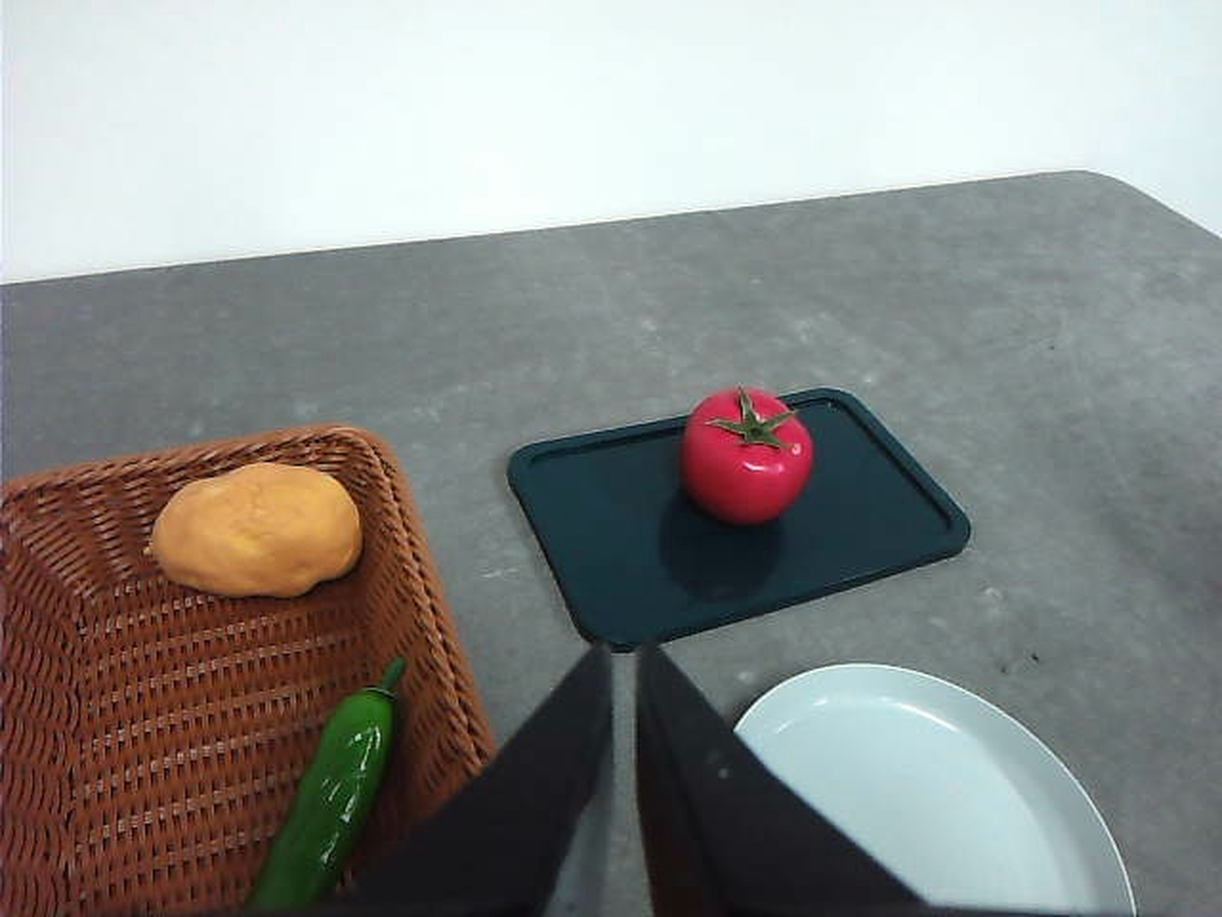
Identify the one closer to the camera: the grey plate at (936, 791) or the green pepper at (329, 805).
The green pepper is closer to the camera.
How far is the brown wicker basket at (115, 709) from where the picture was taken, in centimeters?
Roughly 39.5 centimeters.
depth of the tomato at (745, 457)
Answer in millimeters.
I'd estimate 497 millimeters.
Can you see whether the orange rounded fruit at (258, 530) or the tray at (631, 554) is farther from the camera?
Looks like the tray.
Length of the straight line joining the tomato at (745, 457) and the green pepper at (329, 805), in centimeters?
27.8 centimeters or so.
